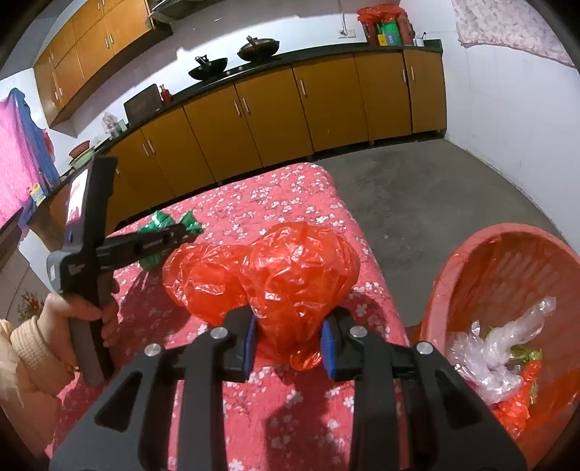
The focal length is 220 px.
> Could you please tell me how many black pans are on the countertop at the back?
Two pans.
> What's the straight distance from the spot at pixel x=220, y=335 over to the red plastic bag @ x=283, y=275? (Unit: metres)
0.04 m
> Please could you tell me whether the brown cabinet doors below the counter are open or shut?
They are shut.
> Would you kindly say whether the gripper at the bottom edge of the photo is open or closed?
The gripper is open, with its two jaws apart.
